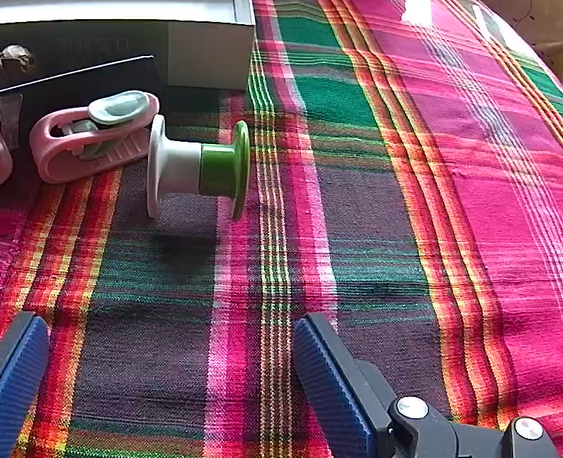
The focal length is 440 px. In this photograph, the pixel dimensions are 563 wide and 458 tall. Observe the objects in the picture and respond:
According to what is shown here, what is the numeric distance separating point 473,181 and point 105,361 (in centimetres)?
17.3

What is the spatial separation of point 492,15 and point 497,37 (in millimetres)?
75

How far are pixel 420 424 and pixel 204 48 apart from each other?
0.543 ft

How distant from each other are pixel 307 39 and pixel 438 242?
0.493ft

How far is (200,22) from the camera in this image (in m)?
0.168

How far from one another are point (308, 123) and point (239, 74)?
0.039m

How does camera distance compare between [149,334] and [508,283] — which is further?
[508,283]

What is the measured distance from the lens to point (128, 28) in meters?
0.164

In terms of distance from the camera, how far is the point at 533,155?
222 mm

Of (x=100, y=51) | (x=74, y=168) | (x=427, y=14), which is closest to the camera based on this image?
(x=74, y=168)

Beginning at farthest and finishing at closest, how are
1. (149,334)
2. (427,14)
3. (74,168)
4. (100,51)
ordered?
(427,14), (100,51), (74,168), (149,334)

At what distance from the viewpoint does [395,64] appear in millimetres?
245

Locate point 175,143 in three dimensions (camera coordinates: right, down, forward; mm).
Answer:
(-33, -27, 132)

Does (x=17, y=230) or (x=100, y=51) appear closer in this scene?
(x=17, y=230)

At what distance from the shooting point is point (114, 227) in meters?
0.140

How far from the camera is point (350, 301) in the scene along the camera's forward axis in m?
0.141

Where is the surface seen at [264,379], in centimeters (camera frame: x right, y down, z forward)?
(-0.3, 4.3, 11.9)

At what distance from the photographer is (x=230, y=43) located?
0.178 meters

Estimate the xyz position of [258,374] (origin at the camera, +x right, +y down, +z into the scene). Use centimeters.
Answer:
(-0.5, 4.1, 12.0)

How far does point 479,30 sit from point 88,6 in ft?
1.070

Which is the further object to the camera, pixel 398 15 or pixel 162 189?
pixel 398 15

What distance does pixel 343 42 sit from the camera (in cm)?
25.4

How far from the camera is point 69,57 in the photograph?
0.558 ft
